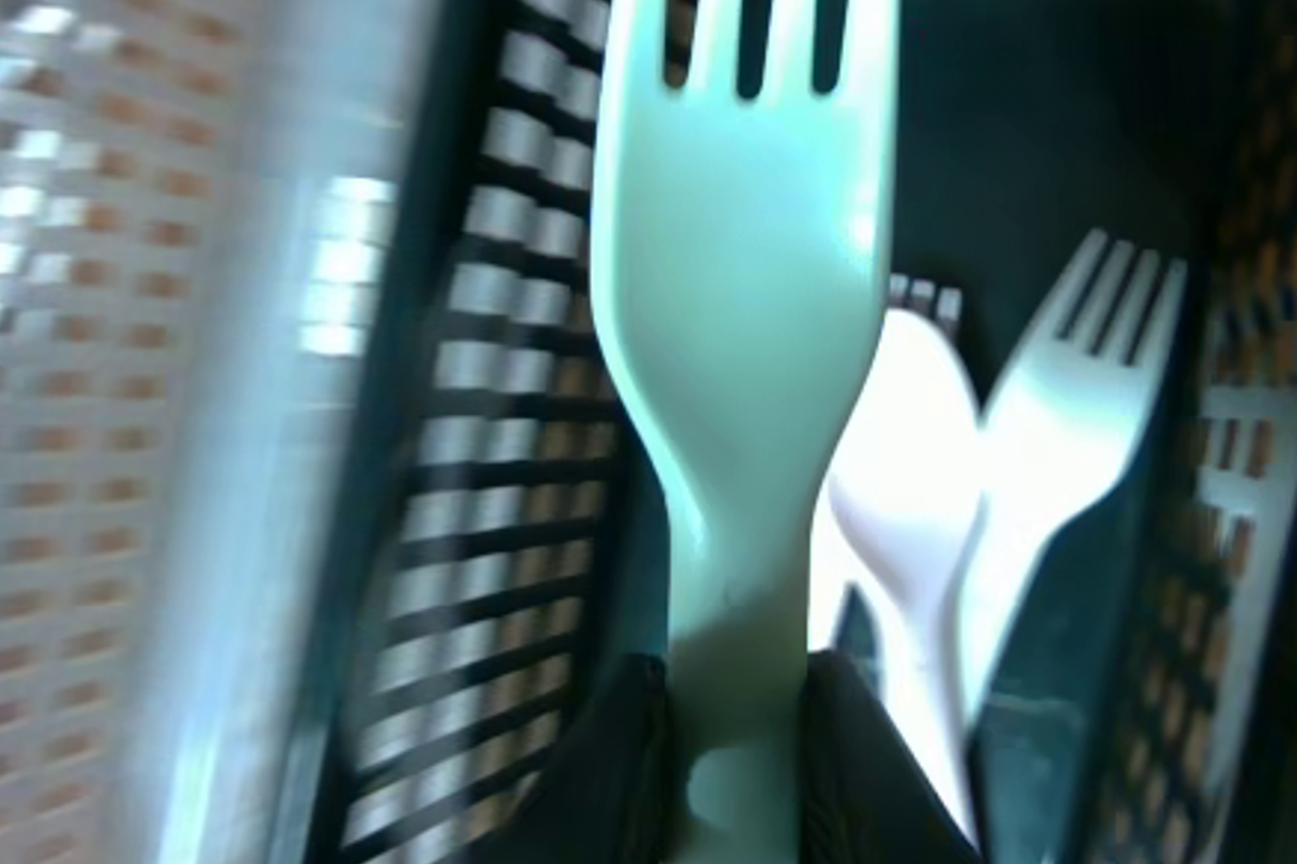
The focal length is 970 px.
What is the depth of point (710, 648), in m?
0.087
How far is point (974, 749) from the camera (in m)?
0.176
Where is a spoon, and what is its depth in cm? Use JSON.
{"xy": [903, 470], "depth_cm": 17.4}
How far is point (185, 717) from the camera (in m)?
0.246
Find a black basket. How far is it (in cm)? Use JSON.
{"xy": [1188, 81], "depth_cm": 17.2}
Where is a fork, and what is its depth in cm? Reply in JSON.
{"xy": [1075, 393], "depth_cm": 17.0}
